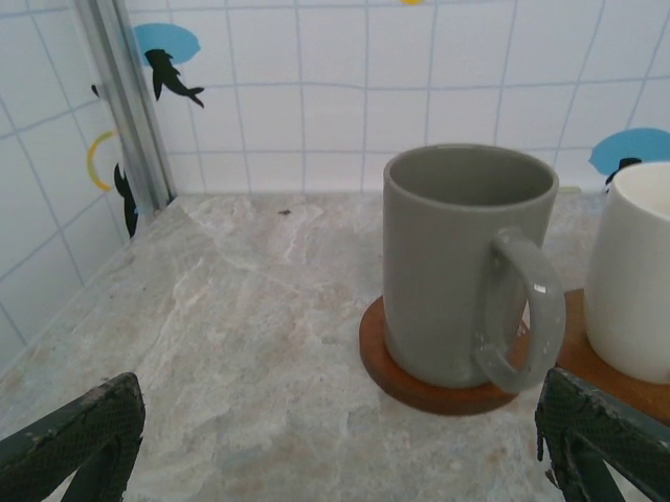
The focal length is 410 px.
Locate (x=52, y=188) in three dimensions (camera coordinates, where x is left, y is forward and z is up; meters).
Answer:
(0.259, 0.375, 0.059)

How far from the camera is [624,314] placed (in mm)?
205

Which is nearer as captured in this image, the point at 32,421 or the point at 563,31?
the point at 32,421

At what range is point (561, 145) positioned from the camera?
1.524ft

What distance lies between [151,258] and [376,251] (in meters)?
0.210

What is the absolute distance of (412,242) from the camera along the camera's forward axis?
0.616 ft

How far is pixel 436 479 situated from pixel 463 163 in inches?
6.47

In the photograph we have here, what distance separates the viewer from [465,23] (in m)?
0.409

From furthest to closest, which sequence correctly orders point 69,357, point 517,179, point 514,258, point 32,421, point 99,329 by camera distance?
point 99,329 > point 69,357 > point 32,421 > point 517,179 > point 514,258

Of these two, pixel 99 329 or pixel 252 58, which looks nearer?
pixel 99 329

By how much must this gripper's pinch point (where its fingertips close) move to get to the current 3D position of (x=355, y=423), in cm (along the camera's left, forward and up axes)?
(-1.1, 13.2, -6.2)

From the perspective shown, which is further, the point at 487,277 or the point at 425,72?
the point at 425,72

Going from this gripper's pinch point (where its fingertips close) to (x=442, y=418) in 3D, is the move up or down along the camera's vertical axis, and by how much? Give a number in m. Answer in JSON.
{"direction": "down", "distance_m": 0.059}

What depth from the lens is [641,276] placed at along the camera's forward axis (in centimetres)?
19.0

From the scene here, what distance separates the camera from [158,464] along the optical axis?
0.698 ft

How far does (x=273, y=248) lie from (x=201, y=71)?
0.233m

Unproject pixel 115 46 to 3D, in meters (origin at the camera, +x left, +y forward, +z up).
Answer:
(0.228, 0.425, 0.216)

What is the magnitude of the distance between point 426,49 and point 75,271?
16.60 inches

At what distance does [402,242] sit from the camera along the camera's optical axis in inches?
7.66

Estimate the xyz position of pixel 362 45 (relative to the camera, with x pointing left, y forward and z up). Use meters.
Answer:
(-0.030, 0.430, 0.219)

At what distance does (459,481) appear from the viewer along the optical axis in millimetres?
197

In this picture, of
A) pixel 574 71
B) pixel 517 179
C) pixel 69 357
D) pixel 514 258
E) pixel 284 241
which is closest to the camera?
pixel 514 258

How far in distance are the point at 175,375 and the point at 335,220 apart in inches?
8.84

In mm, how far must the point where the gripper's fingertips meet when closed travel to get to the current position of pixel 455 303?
111

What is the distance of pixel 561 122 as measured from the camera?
451mm

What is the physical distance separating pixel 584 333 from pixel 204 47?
449 mm

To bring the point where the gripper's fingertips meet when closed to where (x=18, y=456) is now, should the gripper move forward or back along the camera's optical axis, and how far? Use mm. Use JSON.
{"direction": "back", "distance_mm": 34}
